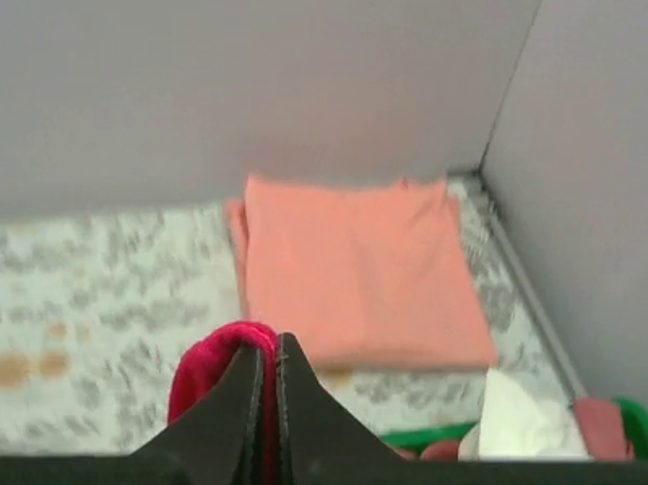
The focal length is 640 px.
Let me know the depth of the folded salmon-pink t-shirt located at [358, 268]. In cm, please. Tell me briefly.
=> It's roughly 61.5 cm from the lens.
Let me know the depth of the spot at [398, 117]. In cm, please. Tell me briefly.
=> It's roughly 70.6 cm from the lens.
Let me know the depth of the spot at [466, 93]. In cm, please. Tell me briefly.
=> It's roughly 70.3 cm from the lens.
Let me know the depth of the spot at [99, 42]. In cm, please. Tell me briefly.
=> It's roughly 56.2 cm from the lens.
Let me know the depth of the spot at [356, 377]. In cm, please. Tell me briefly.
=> It's roughly 58.6 cm from the lens.
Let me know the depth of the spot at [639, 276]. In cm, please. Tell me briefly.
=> It's roughly 56.1 cm from the lens.
